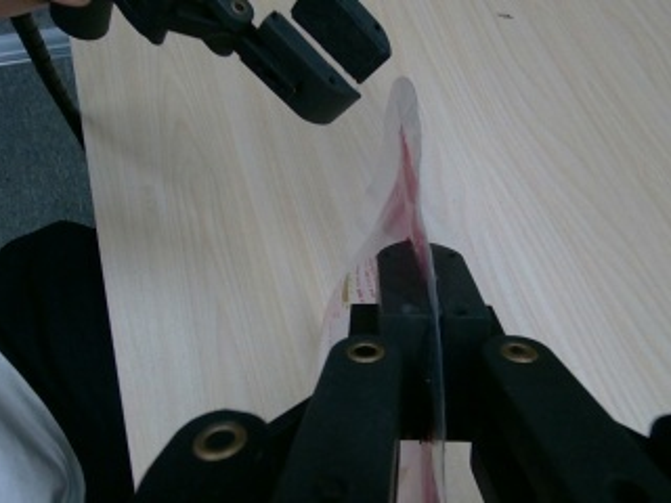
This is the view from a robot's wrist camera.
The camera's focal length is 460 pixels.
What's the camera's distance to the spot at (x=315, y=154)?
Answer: roughly 13.9 in
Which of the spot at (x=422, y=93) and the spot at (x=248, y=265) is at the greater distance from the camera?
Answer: the spot at (x=422, y=93)
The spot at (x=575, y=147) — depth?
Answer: roughly 14.2 in
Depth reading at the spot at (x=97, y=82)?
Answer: roughly 14.8 in
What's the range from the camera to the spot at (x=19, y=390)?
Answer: roughly 13.5 in
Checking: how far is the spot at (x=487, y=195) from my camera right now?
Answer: roughly 13.5 in
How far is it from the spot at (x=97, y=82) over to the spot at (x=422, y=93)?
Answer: roughly 10.3 in
